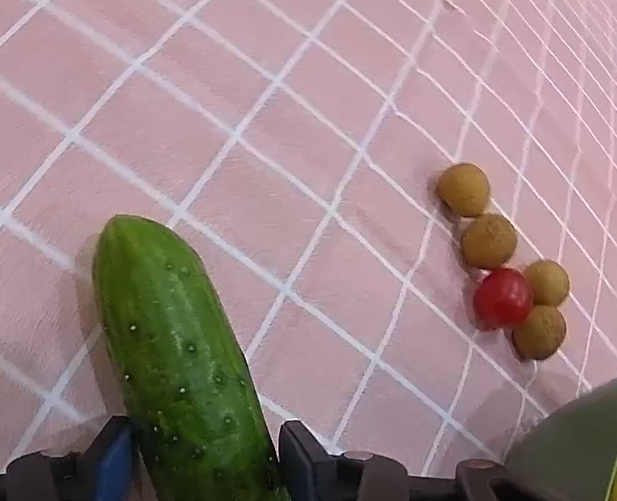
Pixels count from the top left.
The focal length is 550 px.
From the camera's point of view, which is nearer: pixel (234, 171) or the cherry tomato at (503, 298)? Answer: Pixel (234, 171)
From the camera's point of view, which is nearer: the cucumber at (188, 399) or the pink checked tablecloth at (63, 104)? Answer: The cucumber
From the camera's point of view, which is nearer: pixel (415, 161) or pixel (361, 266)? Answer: Pixel (361, 266)
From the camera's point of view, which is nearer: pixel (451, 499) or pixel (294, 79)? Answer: Pixel (451, 499)
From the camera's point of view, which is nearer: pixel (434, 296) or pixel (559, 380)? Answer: Pixel (434, 296)
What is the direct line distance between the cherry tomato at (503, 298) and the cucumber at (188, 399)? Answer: About 160 mm
